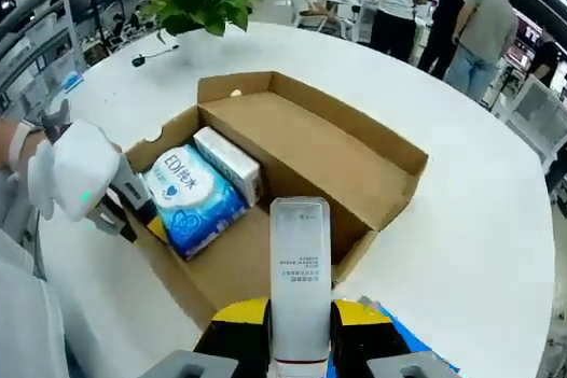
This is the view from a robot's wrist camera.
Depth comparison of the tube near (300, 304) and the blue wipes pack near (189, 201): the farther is the blue wipes pack.
